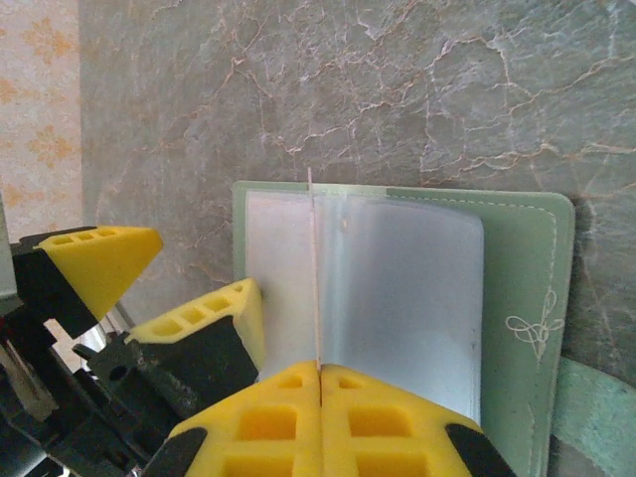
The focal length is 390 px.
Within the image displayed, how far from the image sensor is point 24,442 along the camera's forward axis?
0.144 meters

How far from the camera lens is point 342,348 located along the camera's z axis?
14.1 cm

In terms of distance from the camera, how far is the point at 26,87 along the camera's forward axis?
1.700 feet

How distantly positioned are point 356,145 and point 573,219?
7.9 cm

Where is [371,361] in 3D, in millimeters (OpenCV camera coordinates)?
(17, 43, 132)

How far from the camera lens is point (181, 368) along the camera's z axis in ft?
0.446

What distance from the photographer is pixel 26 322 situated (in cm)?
16.1

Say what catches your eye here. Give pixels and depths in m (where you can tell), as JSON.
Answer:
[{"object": "open sage-green stitched wallet", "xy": [522, 289], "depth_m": 0.106}, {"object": "clear sleeve", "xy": [397, 289]}, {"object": "grey marble table", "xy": [397, 99], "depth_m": 0.134}, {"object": "thin pale card", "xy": [316, 278], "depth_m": 0.147}]

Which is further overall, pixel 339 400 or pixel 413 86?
pixel 413 86

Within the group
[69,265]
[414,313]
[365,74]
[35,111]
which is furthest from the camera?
[35,111]

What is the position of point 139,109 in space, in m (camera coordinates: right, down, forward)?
(-0.163, -0.112, 0.345)

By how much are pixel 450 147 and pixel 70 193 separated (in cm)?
62.7

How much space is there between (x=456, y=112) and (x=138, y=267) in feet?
0.683

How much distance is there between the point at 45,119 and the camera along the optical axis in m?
0.540

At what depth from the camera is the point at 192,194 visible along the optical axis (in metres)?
0.268

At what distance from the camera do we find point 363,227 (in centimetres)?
13.1

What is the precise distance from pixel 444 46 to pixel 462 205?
4.9 centimetres

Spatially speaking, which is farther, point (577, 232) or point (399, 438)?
point (577, 232)
